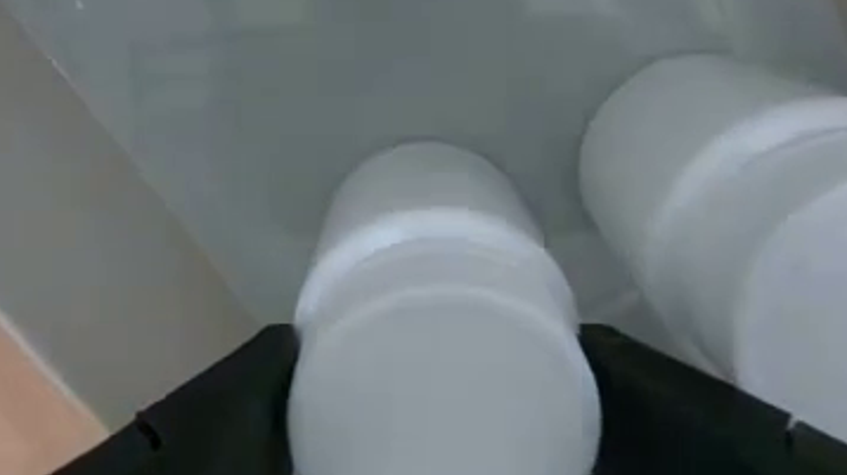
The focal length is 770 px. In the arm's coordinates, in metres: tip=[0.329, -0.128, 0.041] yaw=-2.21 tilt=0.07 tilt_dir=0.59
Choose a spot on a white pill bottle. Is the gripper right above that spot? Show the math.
White pill bottle: at (431, 362)
Spot straight below the gripper: (432, 351)
Error right in the picture ≈ -0.001 m
Error up in the picture ≈ 0.013 m
Picture right, in the arm's axes = (cos(yaw), sin(yaw)) = (cos(-2.21), sin(-2.21)) = (-0.597, -0.803)
Picture up, in the arm's axes = (-sin(yaw), cos(yaw)) = (0.803, -0.597)
Move = error right · picture right + error up · picture up = -0.001 · (-0.597, -0.803) + 0.013 · (0.803, -0.597) = (0.011, -0.007) m
New position = tip + move = (0.329, -0.128) + (0.011, -0.007) = (0.340, -0.135) m
Length of the move = √(0.011² + (-0.007)²) = 0.013 m
Lined up (within 0.02 m)? 0.013 < 0.02, so yes
